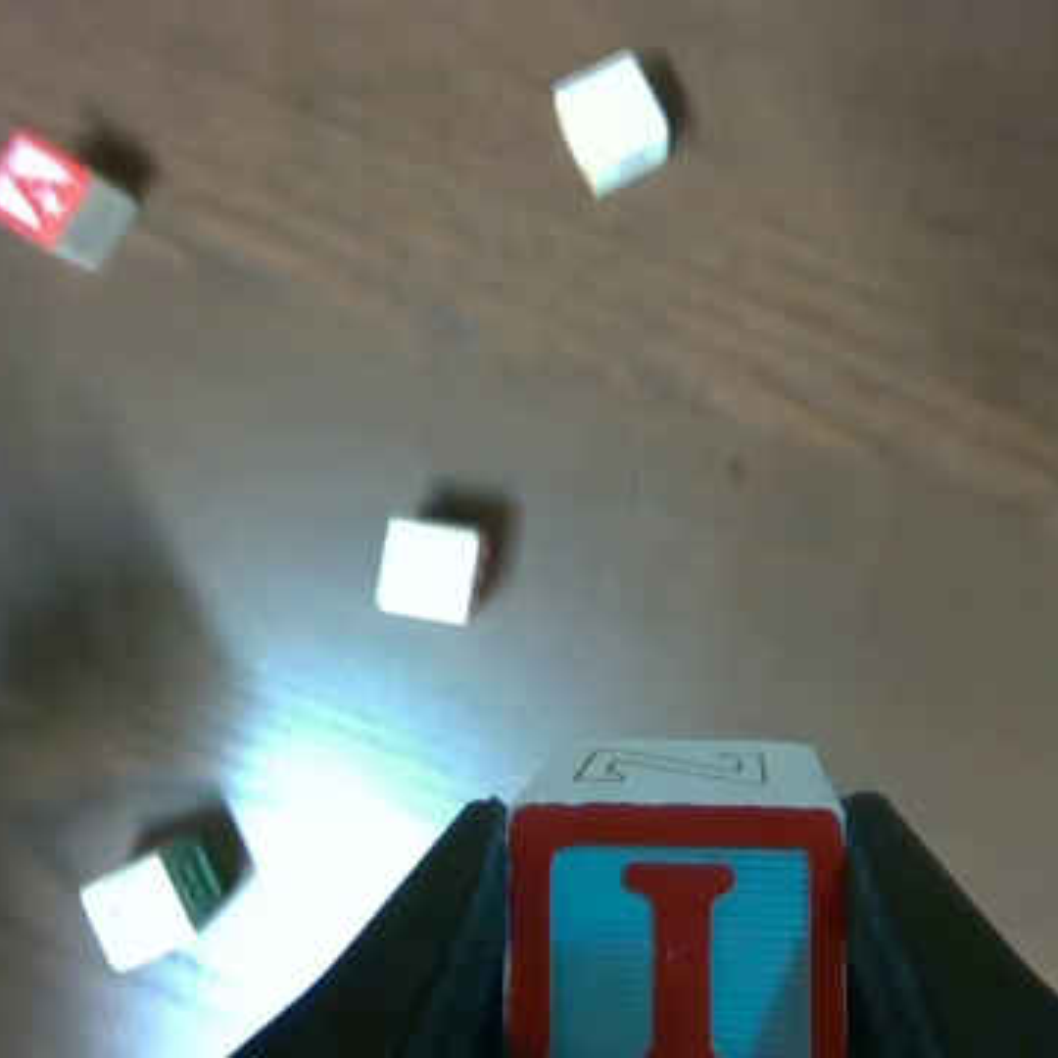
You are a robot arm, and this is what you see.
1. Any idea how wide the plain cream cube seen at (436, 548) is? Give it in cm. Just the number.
3.2
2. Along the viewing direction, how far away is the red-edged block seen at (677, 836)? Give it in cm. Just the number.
8.0
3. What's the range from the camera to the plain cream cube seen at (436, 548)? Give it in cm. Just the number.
32.3
